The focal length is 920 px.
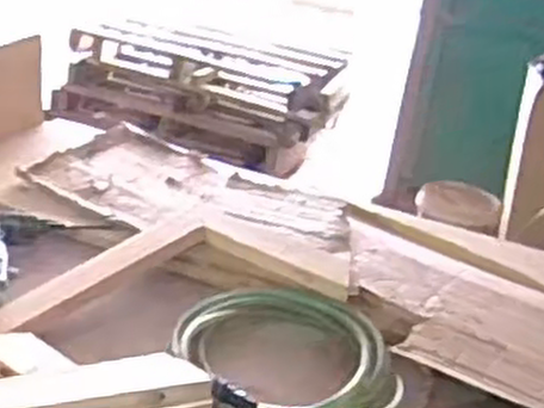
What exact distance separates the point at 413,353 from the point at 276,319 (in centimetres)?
18.6

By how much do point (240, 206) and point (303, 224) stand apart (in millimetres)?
114

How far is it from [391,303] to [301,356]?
20.4cm

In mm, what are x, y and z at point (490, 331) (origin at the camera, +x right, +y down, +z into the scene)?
(305, 178, 1307)

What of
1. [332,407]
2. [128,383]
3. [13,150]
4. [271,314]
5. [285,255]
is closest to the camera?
[128,383]

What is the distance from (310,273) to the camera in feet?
4.443

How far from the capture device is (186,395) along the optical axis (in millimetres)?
1007

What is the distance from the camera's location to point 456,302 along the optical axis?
1.353m

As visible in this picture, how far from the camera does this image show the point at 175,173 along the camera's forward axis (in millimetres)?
1622

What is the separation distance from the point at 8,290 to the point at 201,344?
27.6 cm

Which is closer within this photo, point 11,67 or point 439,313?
point 439,313

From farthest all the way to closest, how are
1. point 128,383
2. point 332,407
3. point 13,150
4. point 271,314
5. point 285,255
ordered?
1. point 13,150
2. point 285,255
3. point 271,314
4. point 332,407
5. point 128,383

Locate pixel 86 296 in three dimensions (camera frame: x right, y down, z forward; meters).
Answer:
(-0.256, 0.128, 1.245)

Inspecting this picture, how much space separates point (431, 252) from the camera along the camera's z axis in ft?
4.964

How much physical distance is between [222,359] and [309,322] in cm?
13.0

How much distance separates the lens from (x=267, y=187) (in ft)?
5.326

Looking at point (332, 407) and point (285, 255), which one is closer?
point (332, 407)

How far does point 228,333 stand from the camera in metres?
1.228

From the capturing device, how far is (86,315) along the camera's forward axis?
1.249m

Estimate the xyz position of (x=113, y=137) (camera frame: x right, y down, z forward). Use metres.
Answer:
(-0.303, -0.127, 1.742)

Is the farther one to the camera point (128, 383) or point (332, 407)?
point (332, 407)

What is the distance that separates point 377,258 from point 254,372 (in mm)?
343

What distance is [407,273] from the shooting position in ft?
4.610
